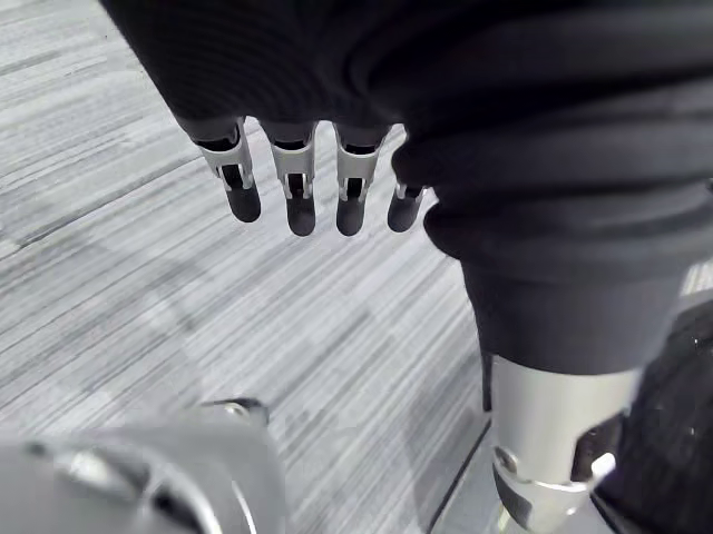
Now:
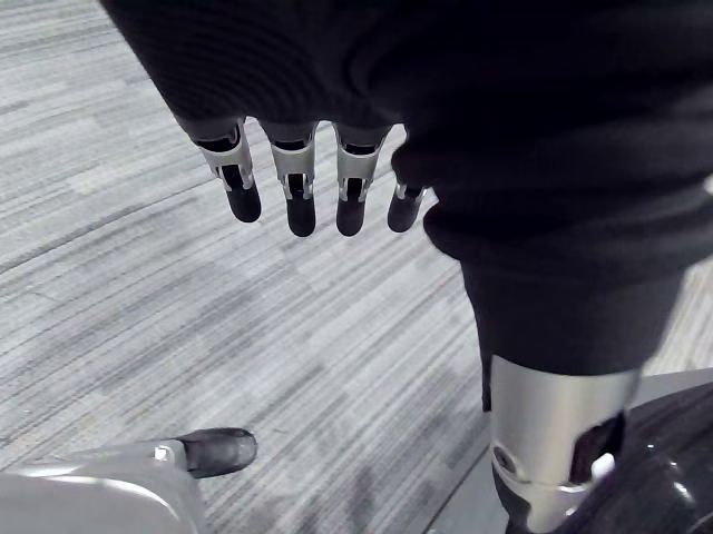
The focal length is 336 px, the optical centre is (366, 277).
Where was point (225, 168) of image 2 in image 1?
on the gripper
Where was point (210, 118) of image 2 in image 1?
on the gripper
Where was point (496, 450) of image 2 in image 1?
on the gripper
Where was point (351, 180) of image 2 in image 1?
on the gripper
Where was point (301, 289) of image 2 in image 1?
[328, 237]
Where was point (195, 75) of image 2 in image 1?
on the gripper
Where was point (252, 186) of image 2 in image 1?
on the gripper
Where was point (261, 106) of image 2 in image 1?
on the gripper
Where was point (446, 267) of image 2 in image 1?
hidden
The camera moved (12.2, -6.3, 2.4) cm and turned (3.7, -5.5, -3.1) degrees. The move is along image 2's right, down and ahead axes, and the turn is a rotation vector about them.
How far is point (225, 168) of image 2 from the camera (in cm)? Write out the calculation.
Match in image 1: it moves with the camera, so can't triangulate
Depth by eye ≈ 13.9 cm
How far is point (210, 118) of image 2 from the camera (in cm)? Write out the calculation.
Match in image 1: it moves with the camera, so can't triangulate
Depth by eye ≈ 8.7 cm
